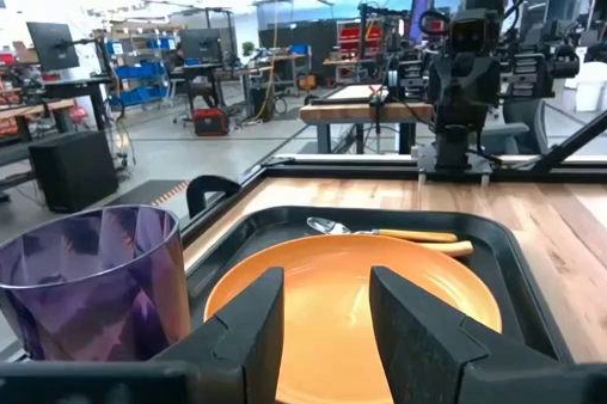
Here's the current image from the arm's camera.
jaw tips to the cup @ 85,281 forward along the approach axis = 4.3cm
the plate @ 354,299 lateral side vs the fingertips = right
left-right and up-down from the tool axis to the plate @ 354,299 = right by 4.7cm, down by 15.2cm
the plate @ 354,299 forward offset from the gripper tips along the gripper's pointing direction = 24.0cm
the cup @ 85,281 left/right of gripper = left
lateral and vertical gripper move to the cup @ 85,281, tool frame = left by 9.7cm, down by 2.3cm
